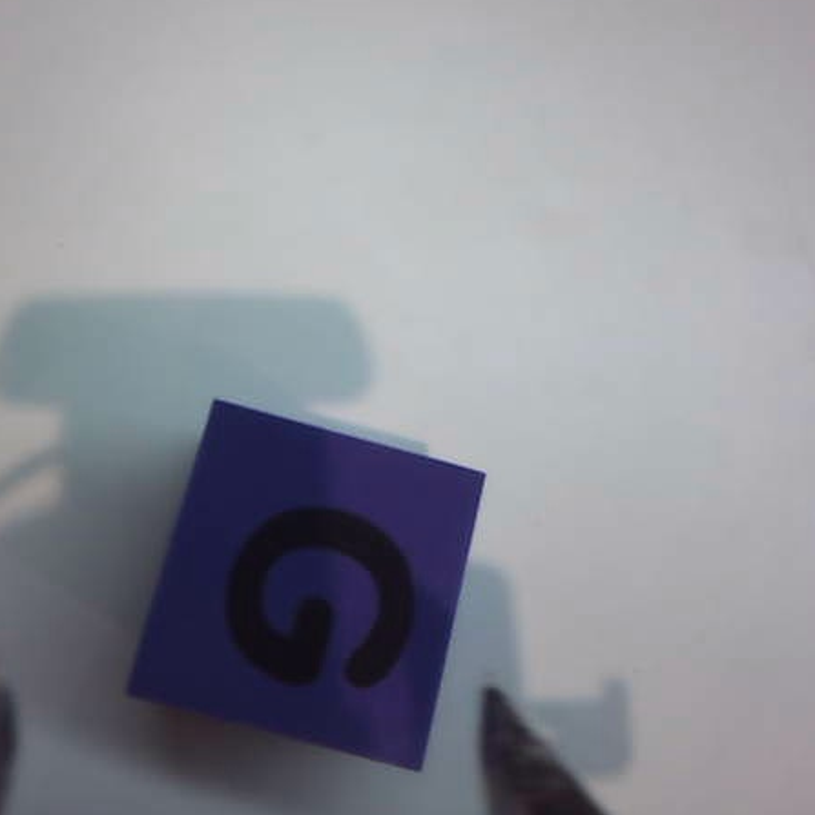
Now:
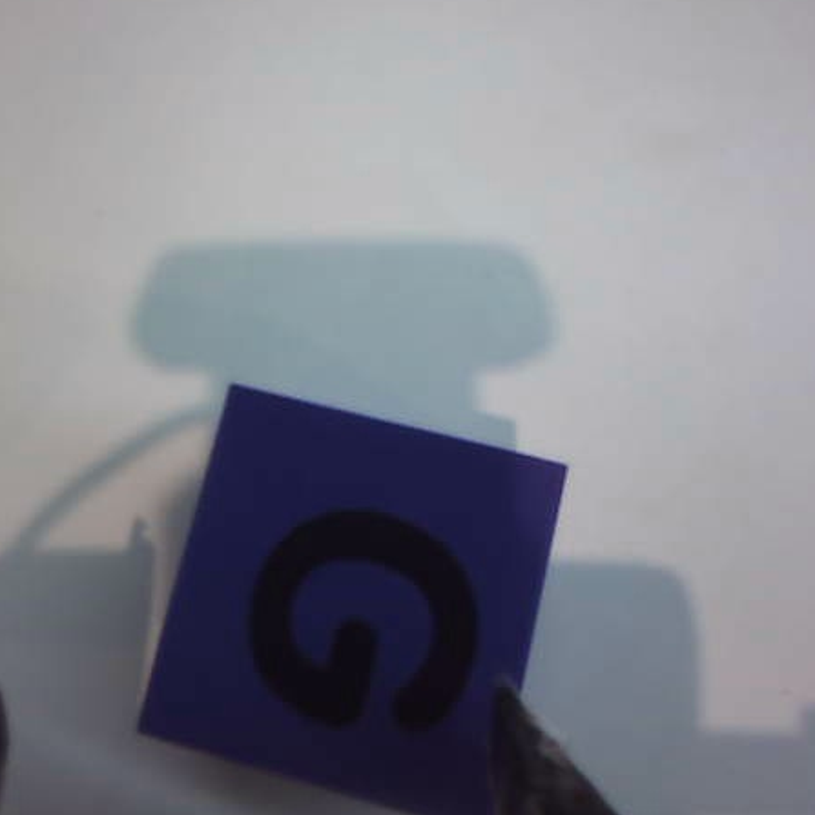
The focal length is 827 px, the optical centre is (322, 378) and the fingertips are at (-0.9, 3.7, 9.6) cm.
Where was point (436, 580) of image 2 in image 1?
[382, 566]
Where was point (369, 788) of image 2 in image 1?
[324, 737]
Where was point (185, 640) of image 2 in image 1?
[171, 616]
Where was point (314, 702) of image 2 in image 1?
[280, 667]
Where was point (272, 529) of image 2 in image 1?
[248, 522]
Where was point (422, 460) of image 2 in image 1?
[373, 466]
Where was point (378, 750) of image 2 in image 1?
[332, 705]
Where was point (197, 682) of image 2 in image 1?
[182, 651]
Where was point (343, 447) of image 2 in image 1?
[309, 454]
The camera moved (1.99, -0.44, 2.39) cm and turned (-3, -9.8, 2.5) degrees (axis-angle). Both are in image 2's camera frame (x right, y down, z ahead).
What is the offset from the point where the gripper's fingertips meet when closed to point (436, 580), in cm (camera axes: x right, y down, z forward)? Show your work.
Match in image 1: (382, 566)
Lens distortion: small
With the camera's turn undone = (382, 566) rotated by (3, 9.8, -2.5) degrees = (533, 520)
Shift in x = 533 - 436 = 97 px
Pixels from centre = 533 - 322 = 211 px
Depth = (focal length · move right - pixels from centre · move ahead) / shift = (827 · 1.99 - 211 · 2.39) / 97 = (1645.73 - 504.29) / 97 = 1141.44 / 97 = 11.8 cm
Right of the camera = (x - centre x) · depth / focal length = (436 - 322) · 11.8 / 827 = 1.6 cm
Down from the camera = (y - centre y) · depth / focal length = (580 - 378) · 11.8 / 827 = 2.9 cm
From the fingertips = (right, down, depth) - fingertips = (1.6, 2.9, 11.8) - (-0.9, 3.7, 9.6) = (2.5, -0.8, 2.2) cm
Between the fingers? no
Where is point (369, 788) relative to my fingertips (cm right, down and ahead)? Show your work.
Match in image 1: (324, 737)
Lens distortion: small
With the camera's turn undone = (324, 737) rotated by (3, 9.8, -2.5) degrees = (480, 689)
Shift in x = 480 - 369 = 111 px
Pixels from centre = 480 - 322 = 158 px
Depth = (focal length · move right - pixels from centre · move ahead) / shift = (827 · 1.99 - 158 · 2.39) / 111 = (1645.73 - 377.62) / 111 = 1268.11 / 111 = 11.4 cm
Right of the camera = (x - centre x) · depth / focal length = (369 - 322) · 11.4 / 827 = 0.6 cm
Down from the camera = (y - centre y) · depth / focal length = (788 - 378) · 11.4 / 827 = 5.7 cm
From the fingertips = (right, down, depth) - fingertips = (0.6, 5.7, 11.4) - (-0.9, 3.7, 9.6) = (1.5, 2.0, 1.8) cm
Between the fingers? no
